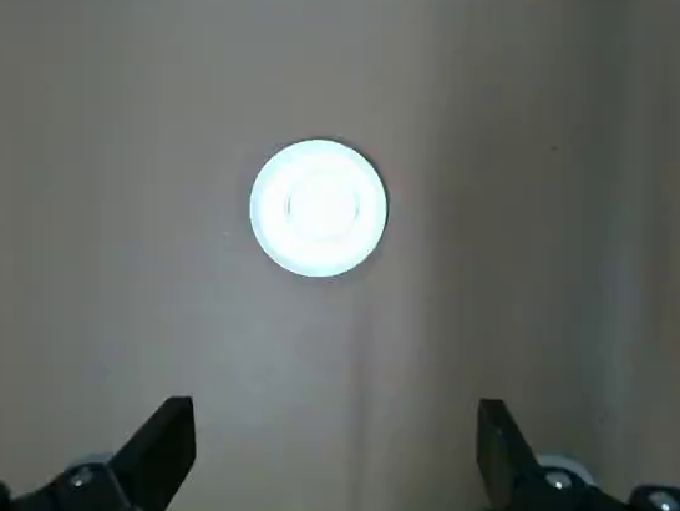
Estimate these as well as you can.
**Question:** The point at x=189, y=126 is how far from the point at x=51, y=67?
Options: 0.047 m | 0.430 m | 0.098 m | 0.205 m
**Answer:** 0.205 m

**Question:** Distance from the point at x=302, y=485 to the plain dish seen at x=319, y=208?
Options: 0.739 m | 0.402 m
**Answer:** 0.402 m

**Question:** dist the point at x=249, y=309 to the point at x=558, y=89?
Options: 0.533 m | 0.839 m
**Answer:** 0.533 m

